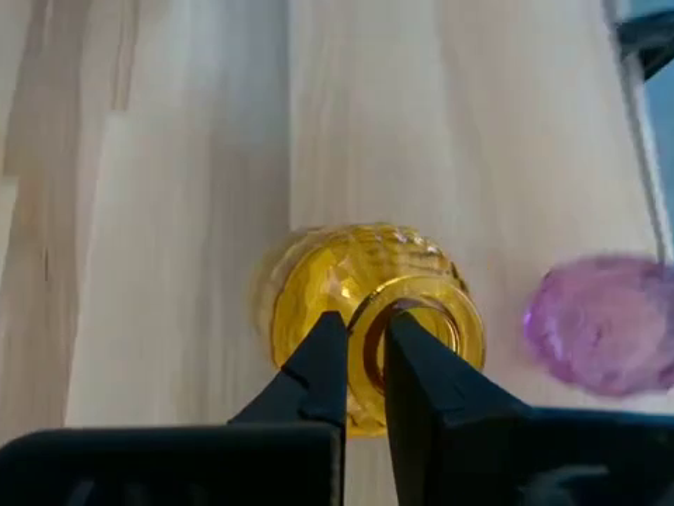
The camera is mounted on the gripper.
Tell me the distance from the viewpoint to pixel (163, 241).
25.9 centimetres
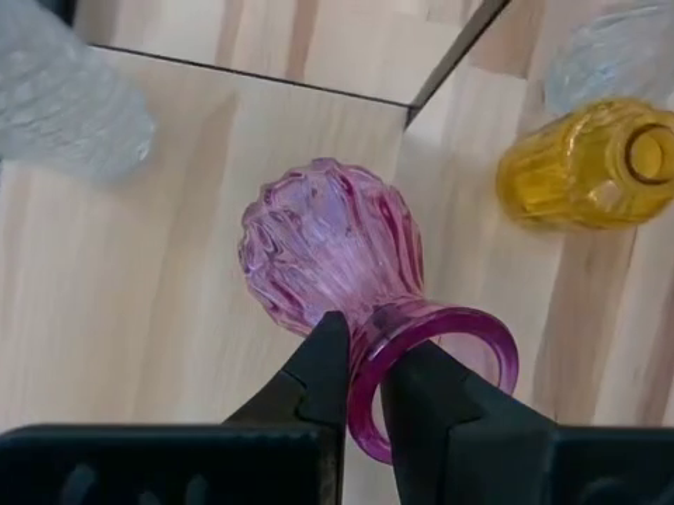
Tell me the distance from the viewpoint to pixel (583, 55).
26.9 centimetres
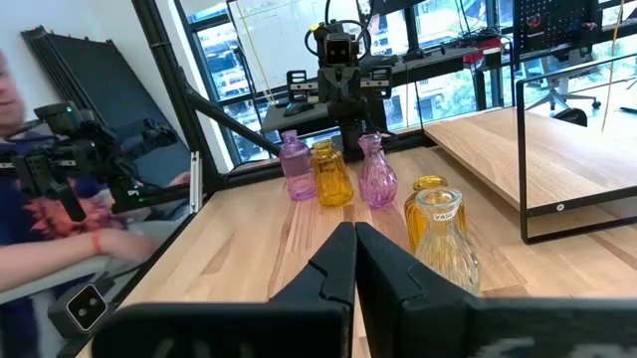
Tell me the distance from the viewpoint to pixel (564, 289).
28.8 centimetres
